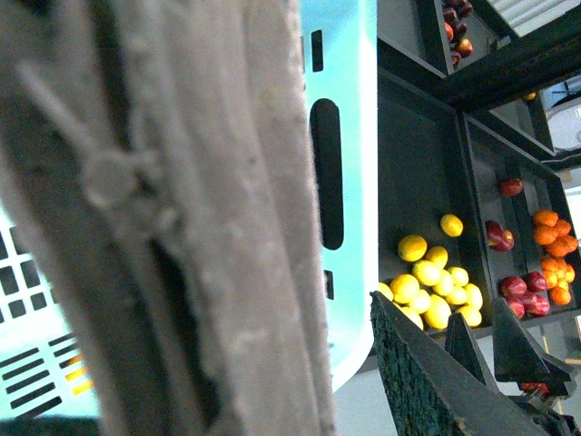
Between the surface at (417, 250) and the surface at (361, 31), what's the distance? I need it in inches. 27.0
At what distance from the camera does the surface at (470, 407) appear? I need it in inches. 2.4
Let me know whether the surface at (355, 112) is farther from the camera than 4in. yes
